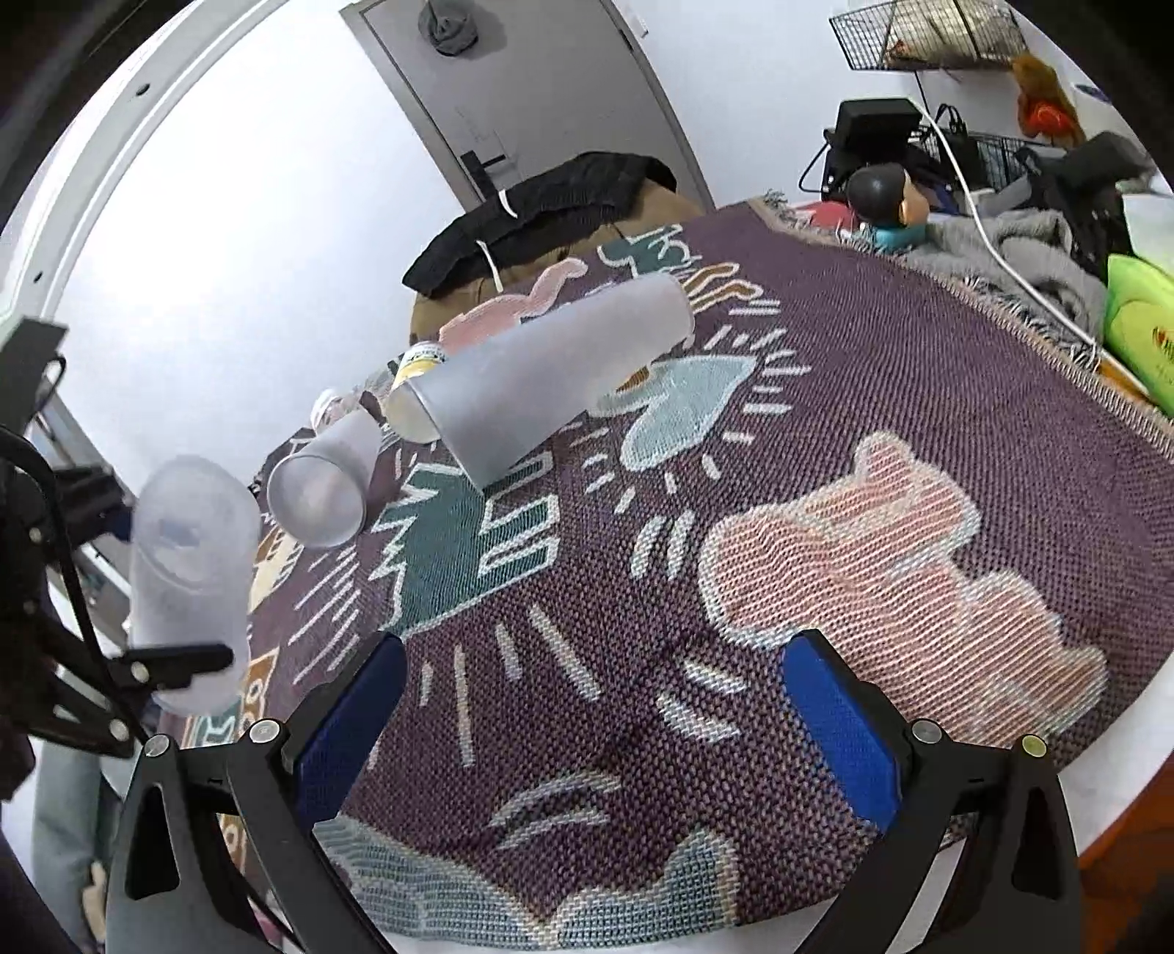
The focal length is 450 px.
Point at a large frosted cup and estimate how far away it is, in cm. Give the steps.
Pixel: (543, 382)
Opposite edges: (517, 326), (575, 418)
Apparent size = sqrt((575 - 517)^2 + (418 - 326)^2) = 109 px
Physical size ≈ 6.7 cm
Depth = focal length * physical size / apparent size = 450 * 6.7 / 109 = 27.7 cm
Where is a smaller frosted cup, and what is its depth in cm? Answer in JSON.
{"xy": [322, 483], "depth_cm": 30.6}
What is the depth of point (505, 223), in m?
0.655
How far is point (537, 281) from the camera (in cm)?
50.3
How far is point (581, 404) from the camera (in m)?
0.276
